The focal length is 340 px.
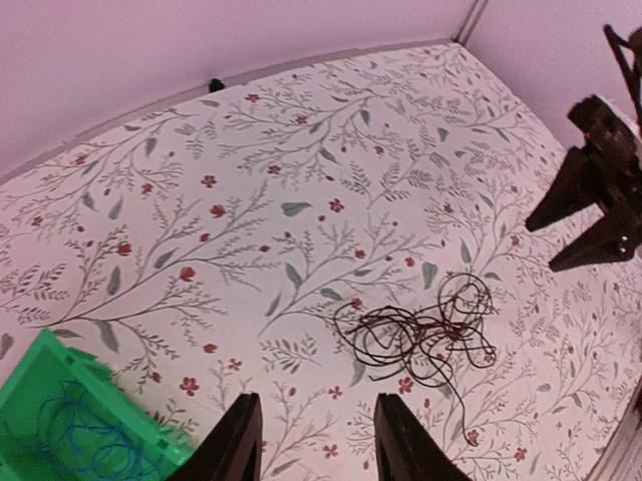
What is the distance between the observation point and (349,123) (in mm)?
435

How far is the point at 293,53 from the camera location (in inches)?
19.23

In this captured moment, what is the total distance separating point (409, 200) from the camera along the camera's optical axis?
39.4 cm

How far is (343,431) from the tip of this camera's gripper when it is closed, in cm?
21.5

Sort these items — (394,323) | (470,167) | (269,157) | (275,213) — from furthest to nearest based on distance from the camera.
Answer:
1. (470,167)
2. (269,157)
3. (275,213)
4. (394,323)

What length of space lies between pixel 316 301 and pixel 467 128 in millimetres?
366

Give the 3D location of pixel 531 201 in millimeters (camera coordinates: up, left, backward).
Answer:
(50, -316, -438)

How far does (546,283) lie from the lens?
37.9cm

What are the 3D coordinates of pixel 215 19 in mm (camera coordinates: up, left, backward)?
(276, 131, -363)

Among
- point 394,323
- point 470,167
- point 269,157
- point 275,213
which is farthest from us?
point 470,167

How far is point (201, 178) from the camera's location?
0.359 m

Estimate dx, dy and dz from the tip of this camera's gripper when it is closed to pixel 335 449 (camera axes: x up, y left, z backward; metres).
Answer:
(-0.136, -0.015, -0.167)

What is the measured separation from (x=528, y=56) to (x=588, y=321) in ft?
1.730

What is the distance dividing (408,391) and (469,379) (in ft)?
0.236

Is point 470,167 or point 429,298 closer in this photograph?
point 429,298

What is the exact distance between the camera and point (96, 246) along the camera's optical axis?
303mm

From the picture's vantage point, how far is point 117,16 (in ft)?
0.925

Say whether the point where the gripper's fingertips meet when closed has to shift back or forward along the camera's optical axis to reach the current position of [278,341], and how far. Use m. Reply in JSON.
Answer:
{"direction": "forward", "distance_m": 0.204}

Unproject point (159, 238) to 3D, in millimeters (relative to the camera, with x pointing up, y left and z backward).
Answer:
(-3, 159, -320)

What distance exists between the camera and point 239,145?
1.273 ft

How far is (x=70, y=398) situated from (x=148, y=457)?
89 mm

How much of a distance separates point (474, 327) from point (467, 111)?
35.6 cm

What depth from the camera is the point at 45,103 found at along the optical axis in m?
0.305

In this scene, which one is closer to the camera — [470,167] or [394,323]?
[394,323]

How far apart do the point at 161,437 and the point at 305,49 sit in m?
0.537

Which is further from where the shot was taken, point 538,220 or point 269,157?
point 269,157

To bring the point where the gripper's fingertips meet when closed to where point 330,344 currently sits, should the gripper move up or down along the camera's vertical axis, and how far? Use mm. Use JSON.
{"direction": "down", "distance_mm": 48}
